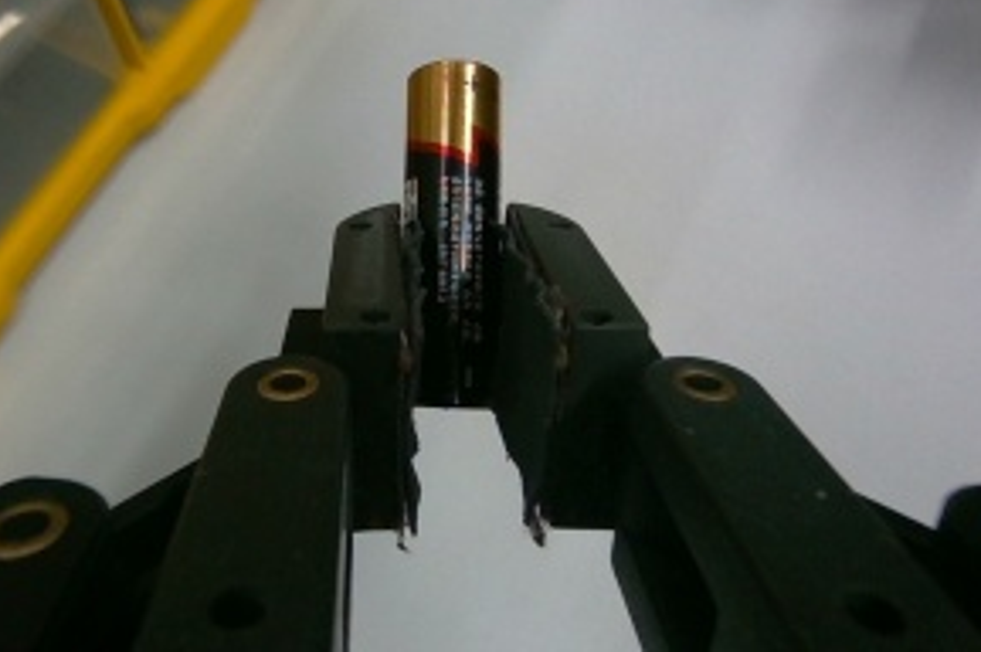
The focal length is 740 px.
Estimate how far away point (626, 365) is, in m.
0.073
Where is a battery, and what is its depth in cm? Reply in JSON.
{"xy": [449, 168], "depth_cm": 9.1}
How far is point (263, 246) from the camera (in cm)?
29.5
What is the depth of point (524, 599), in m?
0.243
